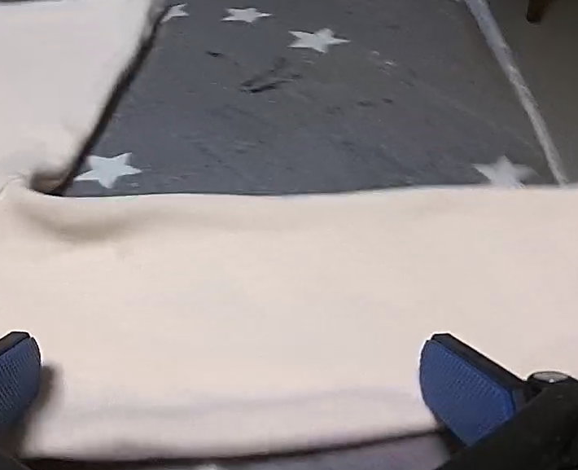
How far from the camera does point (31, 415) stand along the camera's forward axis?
0.14 meters

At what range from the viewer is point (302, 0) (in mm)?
362

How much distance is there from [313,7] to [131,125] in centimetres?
16.1

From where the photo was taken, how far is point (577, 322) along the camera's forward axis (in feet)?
0.57

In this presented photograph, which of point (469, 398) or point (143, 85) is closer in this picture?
point (469, 398)

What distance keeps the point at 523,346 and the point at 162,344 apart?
0.10 meters

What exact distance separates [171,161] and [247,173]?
0.03m

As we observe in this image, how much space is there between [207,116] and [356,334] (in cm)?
13.0

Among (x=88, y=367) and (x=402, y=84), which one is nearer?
(x=88, y=367)

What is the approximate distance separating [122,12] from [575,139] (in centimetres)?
148.7

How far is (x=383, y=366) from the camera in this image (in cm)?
16.4

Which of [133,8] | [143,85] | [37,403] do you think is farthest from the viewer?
[133,8]

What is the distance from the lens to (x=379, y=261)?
19.2 centimetres

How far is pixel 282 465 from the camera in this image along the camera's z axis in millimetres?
145

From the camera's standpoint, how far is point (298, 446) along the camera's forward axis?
14.7 cm

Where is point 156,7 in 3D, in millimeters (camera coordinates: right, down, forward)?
(-74, -129, 323)

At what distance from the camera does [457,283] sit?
18.6 cm

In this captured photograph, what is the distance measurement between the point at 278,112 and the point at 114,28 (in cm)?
11.0

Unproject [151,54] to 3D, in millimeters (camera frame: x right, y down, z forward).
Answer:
(-71, -94, 301)

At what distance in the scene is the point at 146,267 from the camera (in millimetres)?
185

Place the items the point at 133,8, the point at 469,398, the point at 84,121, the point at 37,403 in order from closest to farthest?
the point at 469,398 < the point at 37,403 < the point at 84,121 < the point at 133,8

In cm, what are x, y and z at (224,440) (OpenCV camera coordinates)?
(-1.5, 5.1, 14.5)

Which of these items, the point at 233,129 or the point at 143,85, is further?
the point at 143,85
